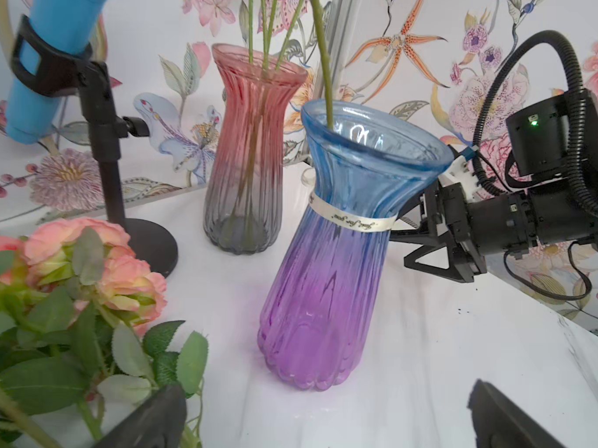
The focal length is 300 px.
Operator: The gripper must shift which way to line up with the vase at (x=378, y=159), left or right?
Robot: Right.
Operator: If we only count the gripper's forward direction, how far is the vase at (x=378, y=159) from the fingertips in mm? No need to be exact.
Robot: Roughly 91 mm.
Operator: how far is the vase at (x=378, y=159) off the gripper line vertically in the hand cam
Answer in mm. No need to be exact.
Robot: 51 mm up.
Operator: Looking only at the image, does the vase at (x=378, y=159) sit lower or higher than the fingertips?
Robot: Higher.
